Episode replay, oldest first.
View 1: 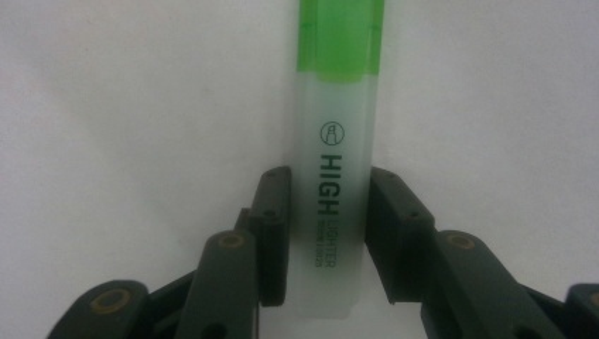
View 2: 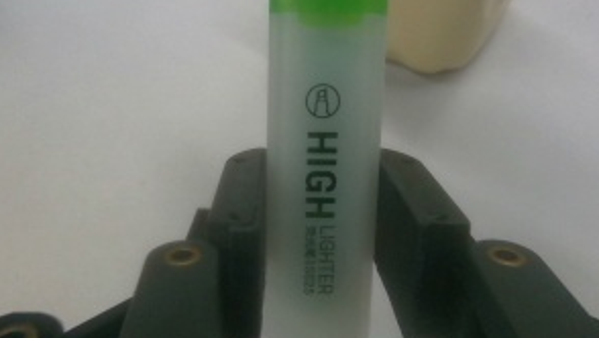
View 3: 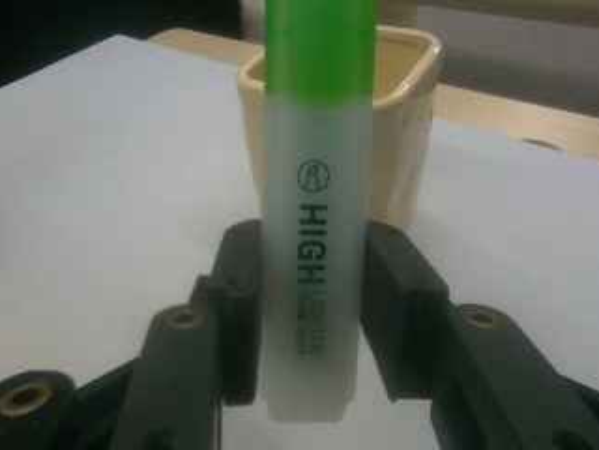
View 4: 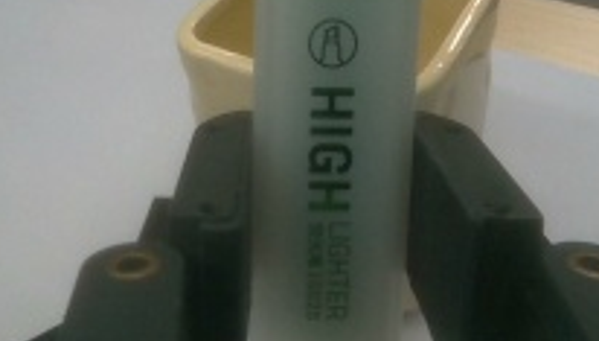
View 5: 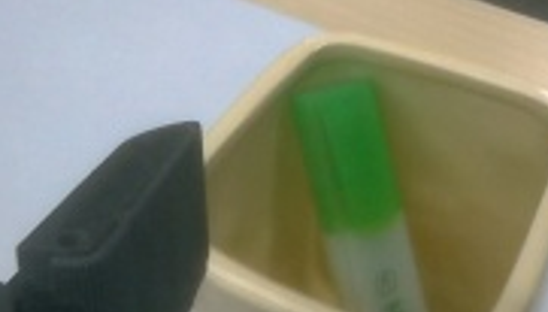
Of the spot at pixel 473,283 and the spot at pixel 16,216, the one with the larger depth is the spot at pixel 16,216.
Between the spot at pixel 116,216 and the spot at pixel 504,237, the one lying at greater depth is the spot at pixel 504,237.
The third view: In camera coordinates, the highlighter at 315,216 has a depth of 9 cm.
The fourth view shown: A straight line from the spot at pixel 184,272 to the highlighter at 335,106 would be 3 cm long.
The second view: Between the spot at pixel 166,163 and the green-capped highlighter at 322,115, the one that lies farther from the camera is the spot at pixel 166,163.
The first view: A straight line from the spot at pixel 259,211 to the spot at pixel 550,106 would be 11 cm long.
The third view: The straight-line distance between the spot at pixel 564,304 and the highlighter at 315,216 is 20 cm.
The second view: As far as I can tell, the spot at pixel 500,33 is 24 cm from the camera.
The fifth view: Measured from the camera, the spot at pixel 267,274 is 19 cm away.
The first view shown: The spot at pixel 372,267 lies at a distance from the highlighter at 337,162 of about 5 cm.
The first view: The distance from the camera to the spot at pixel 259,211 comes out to 7 cm.
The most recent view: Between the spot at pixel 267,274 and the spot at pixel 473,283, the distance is 7 cm.
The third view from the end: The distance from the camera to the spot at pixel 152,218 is 29 cm.
